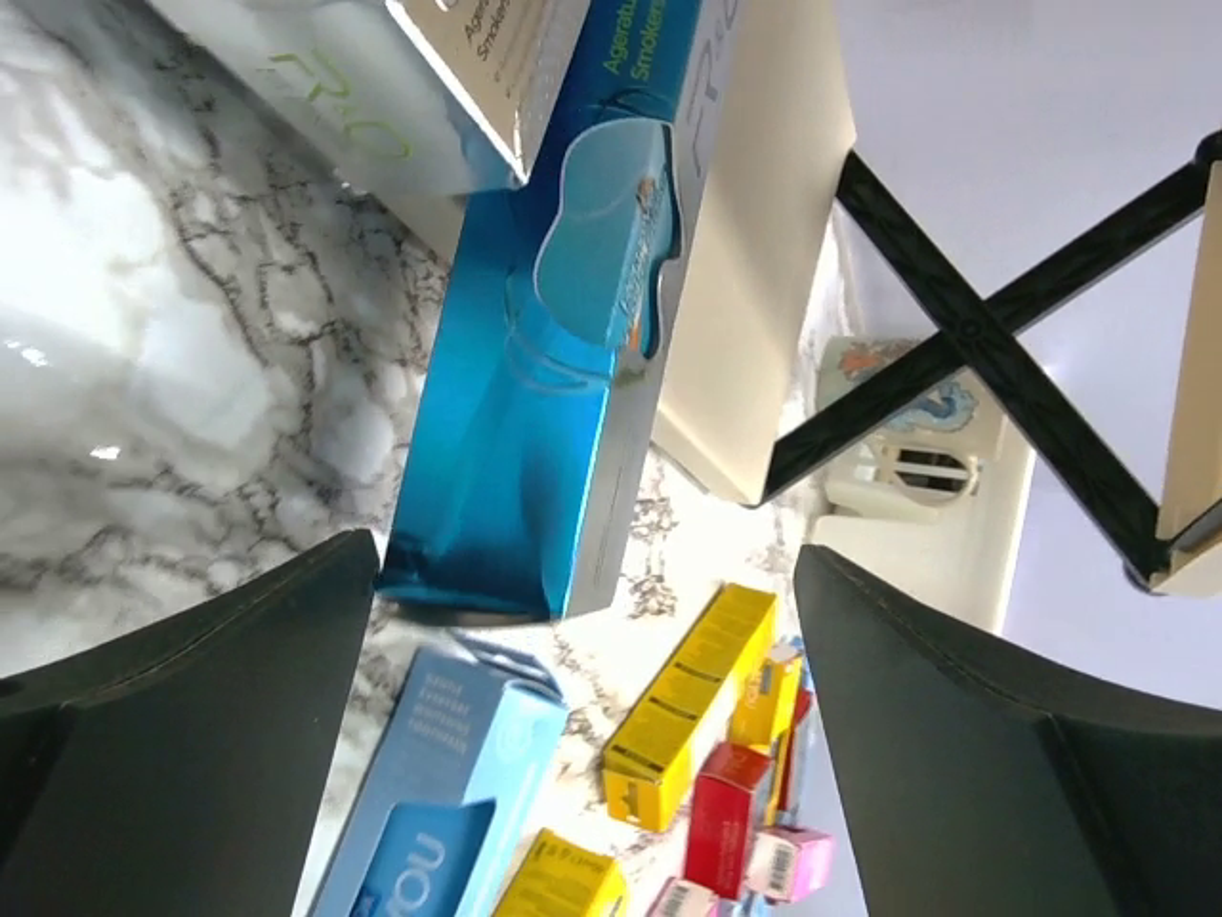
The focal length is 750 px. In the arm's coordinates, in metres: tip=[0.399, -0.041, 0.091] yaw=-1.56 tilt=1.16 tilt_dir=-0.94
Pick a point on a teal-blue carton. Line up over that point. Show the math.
Teal-blue carton: pixel (478, 721)
Going straight down, the gripper lands at: (584, 561)
Offset right in the image ≈ 0.019 m, ignoring height (the point only appears left of the landing spot because of the viewpoint)
Offset up in the image ≈ -0.066 m
Image right, in the arm's axes = (cos(yaw), sin(yaw)) = (cos(-1.56), sin(-1.56)) = (0.011, -1.000)
Image up, in the arm's axes = (-sin(yaw), cos(yaw)) = (1.000, 0.011)
Move = offset right · image right + offset up · image up = 0.019 · (0.011, -1.000) + (-0.066) · (1.000, 0.011) = (-0.066, -0.020) m
New position = tip + move = (0.399, -0.041) + (-0.066, -0.020) = (0.333, -0.061) m
Length of the move = √((-0.066)² + (-0.020)²) = 0.069 m
Lined up to begin with (within 0.02 m)? 0.069 ≥ 0.02, so no
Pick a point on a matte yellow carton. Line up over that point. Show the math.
Matte yellow carton: pixel (655, 753)
Going straight down, the gripper lands at: (584, 561)
Offset right in the image ≈ 0.155 m
Offset up in the image ≈ -0.178 m
Image right, in the arm's axes = (cos(yaw), sin(yaw)) = (cos(-1.56), sin(-1.56)) = (0.011, -1.000)
Image up, in the arm's axes = (-sin(yaw), cos(yaw)) = (1.000, 0.011)
Move = offset right · image right + offset up · image up = 0.155 · (0.011, -1.000) + (-0.178) · (1.000, 0.011) = (-0.176, -0.157) m
New position = tip + move = (0.399, -0.041) + (-0.176, -0.157) = (0.223, -0.198) m
Length of the move = √((-0.176)² + (-0.157)²) = 0.236 m
Lined up to begin with (within 0.02 m)? 0.236 ≥ 0.02, so no
